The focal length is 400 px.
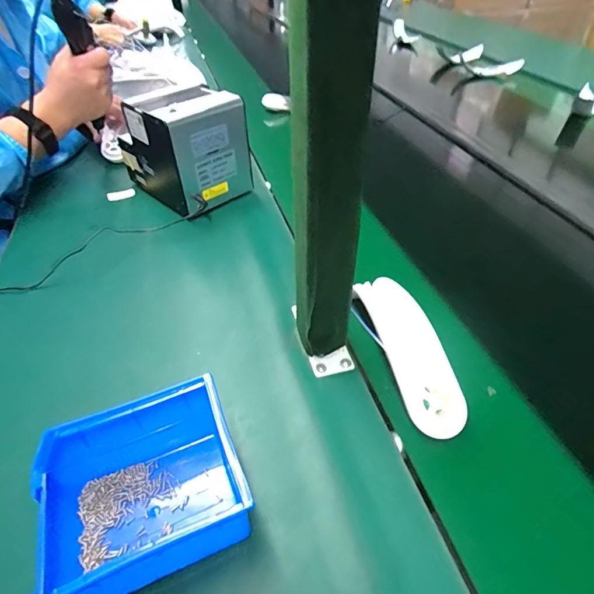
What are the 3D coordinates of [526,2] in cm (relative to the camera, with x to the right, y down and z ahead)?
(116.1, -149.5, 203.7)

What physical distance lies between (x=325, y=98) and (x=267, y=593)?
0.32 meters

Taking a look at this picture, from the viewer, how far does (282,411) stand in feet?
1.20

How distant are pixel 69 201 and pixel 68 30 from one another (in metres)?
0.24

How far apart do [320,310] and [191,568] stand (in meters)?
0.21

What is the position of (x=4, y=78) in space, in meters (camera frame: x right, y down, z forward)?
(-0.460, -0.344, 0.632)

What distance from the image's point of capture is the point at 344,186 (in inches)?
11.43

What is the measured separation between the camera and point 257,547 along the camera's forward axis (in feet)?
0.93

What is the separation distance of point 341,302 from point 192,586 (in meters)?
0.24

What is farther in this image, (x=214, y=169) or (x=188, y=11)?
(x=188, y=11)

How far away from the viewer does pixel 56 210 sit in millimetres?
642

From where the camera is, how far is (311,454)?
0.33m

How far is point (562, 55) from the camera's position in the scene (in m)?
1.90

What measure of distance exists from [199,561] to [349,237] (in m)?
0.26

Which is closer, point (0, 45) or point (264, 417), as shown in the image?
point (264, 417)

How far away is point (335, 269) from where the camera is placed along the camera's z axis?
1.099 feet

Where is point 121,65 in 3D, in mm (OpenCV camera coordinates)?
(-480, -635, 1101)

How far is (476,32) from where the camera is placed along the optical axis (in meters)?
1.96

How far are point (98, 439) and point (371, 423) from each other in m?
0.22

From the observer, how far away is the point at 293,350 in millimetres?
416

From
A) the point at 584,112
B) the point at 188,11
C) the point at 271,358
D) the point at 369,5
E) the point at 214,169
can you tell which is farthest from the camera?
the point at 188,11

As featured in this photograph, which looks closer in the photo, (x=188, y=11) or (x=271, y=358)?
(x=271, y=358)

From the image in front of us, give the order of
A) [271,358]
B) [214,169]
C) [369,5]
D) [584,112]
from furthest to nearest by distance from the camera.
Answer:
1. [584,112]
2. [214,169]
3. [271,358]
4. [369,5]
